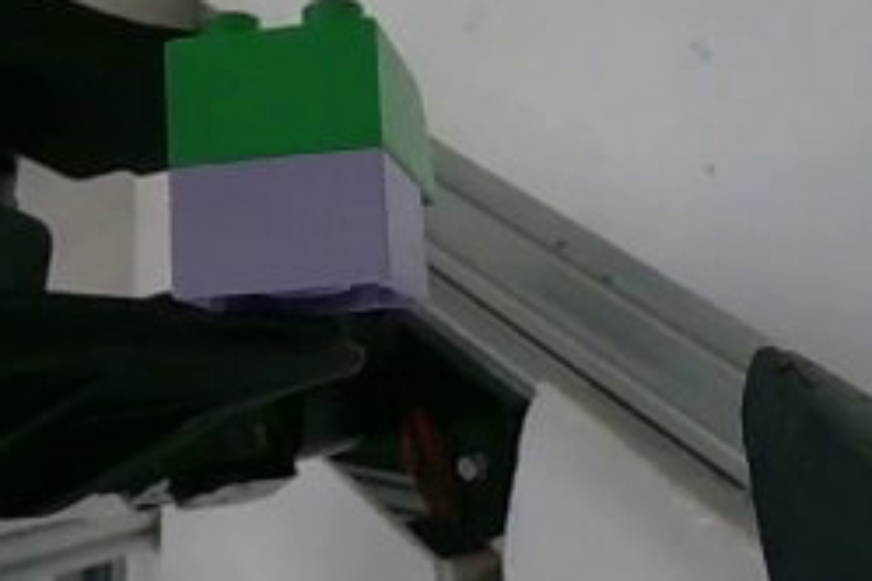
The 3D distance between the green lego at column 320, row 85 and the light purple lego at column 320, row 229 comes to 0.02 m.
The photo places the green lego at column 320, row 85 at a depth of 0.20 m.
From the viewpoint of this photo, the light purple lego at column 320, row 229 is 0.20 m away.
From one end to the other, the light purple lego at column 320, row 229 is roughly 0.04 m.
